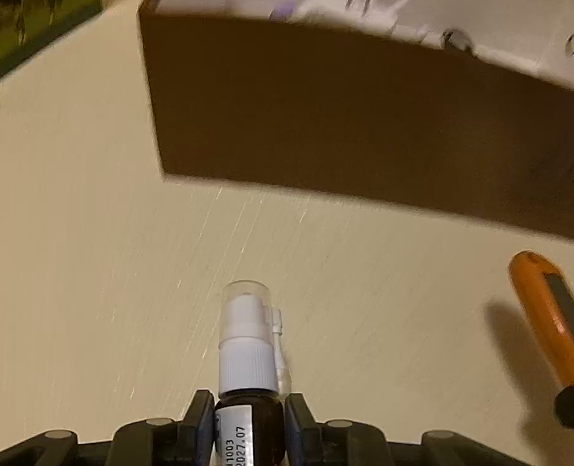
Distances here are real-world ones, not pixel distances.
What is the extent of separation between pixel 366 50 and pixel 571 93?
11.0 cm

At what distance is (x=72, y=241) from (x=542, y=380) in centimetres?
29.3

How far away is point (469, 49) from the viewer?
40.9 cm

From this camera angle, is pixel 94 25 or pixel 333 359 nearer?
pixel 333 359

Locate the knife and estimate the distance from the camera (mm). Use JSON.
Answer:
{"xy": [558, 318], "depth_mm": 189}

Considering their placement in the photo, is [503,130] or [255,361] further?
[503,130]

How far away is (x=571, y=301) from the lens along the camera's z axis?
200mm

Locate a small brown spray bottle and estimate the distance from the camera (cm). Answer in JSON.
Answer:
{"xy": [250, 392], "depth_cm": 13.9}

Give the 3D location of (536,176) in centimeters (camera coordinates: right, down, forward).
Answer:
(15.2, -3.8, 25.4)

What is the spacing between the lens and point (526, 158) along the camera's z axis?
24.3cm

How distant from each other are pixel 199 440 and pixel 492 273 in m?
0.23

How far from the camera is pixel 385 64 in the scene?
0.687 feet

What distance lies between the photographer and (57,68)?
359 millimetres

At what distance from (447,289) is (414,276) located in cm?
2.2

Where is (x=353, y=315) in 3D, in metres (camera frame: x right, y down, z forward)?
(0.036, 0.044, 0.248)

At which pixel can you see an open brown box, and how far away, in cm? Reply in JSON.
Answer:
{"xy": [389, 124], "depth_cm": 24.0}

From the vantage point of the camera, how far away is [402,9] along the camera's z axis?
0.42 m

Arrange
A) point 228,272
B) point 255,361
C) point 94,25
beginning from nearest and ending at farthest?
1. point 255,361
2. point 228,272
3. point 94,25

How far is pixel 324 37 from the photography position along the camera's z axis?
0.20m

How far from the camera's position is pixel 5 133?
1.011 feet
